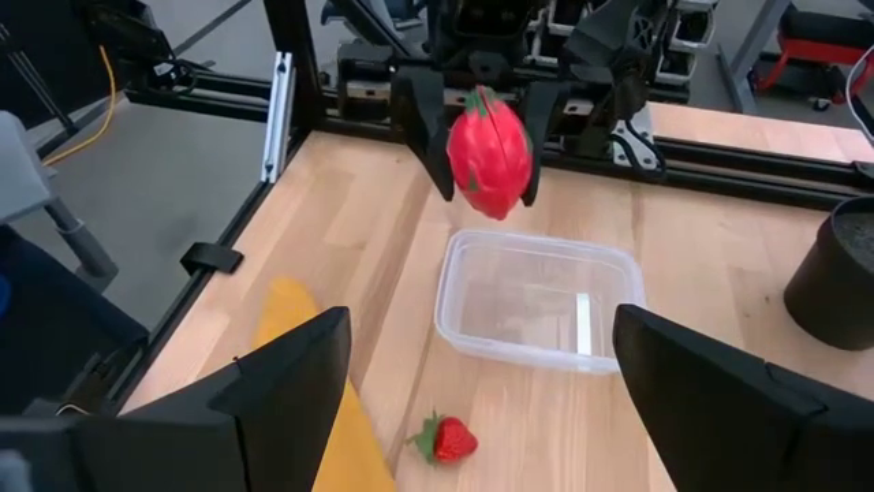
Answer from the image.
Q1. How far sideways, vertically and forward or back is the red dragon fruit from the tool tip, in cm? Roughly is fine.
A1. right 2 centimeters, then up 2 centimeters, then forward 14 centimeters

